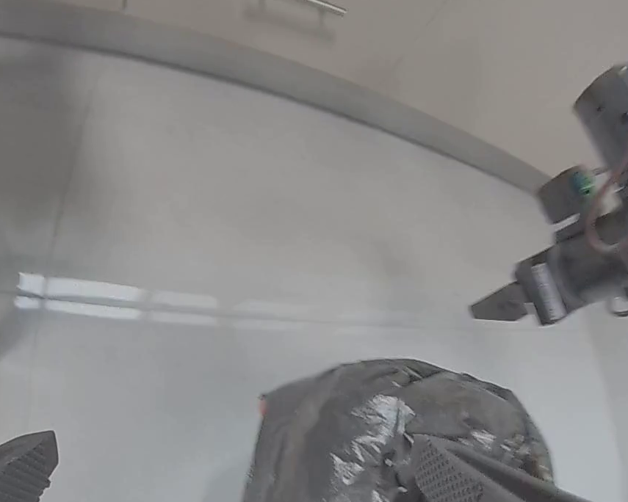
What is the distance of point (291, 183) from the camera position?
0.616 m

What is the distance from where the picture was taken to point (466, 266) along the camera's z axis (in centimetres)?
77.7

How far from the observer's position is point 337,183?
675 mm

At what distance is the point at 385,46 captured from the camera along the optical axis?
1.979 ft

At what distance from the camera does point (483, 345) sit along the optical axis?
0.701m

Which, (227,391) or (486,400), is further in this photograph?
(227,391)

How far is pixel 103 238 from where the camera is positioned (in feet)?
1.323

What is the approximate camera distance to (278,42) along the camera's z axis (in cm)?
56.4

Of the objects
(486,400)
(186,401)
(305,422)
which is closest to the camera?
(305,422)

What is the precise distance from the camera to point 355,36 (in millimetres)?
579

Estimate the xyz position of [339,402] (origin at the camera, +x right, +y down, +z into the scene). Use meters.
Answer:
(0.016, 0.080, 0.196)

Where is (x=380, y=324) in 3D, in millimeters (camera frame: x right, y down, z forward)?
(102, 111, 579)

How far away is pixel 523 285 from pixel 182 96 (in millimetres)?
562

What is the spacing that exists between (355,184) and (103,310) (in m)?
0.487

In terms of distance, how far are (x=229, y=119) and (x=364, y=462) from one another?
1.871 ft

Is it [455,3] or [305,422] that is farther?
[455,3]

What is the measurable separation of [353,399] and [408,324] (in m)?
0.437

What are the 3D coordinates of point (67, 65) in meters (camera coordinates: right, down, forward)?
(-0.385, -0.309, 0.493)

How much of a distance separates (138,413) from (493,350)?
642mm

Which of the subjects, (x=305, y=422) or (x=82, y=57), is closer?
(x=305, y=422)

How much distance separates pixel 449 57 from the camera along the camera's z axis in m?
0.633

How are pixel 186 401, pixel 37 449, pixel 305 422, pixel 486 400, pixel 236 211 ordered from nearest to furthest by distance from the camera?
pixel 37 449
pixel 305 422
pixel 486 400
pixel 186 401
pixel 236 211

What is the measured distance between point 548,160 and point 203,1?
2.943 feet
